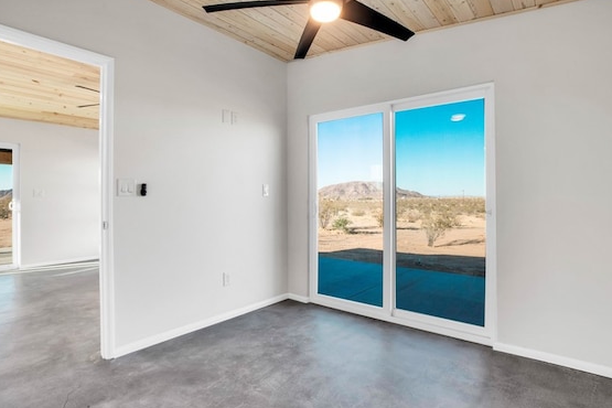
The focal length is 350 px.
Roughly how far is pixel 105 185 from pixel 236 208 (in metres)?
1.28

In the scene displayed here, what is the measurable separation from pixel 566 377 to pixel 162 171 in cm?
338

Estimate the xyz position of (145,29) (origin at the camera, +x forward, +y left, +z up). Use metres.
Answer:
(2.86, 1.30, 1.41)

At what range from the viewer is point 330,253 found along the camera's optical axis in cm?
399

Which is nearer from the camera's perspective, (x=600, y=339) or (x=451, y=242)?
(x=600, y=339)

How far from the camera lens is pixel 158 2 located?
2900 millimetres

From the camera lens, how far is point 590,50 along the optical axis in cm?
251

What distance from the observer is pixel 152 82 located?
2910 mm

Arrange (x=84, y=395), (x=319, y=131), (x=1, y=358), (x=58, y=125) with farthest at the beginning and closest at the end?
(x=58, y=125) > (x=319, y=131) > (x=1, y=358) > (x=84, y=395)

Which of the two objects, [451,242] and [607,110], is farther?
[451,242]

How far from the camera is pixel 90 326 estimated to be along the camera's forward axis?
3293mm

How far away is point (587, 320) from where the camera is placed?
2.51 m

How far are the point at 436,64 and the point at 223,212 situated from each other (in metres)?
2.40

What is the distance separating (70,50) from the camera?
244cm

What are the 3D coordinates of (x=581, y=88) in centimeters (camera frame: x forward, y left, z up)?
(254, -197, 82)

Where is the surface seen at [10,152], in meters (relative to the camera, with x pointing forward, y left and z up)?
(6.11, 5.11, 0.89)

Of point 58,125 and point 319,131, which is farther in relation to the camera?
point 58,125

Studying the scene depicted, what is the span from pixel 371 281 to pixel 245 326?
4.48ft

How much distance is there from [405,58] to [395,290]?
222 cm

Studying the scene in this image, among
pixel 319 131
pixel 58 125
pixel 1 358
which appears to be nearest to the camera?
pixel 1 358

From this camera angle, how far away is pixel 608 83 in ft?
8.04

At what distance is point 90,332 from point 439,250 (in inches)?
128

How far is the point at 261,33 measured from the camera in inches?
134
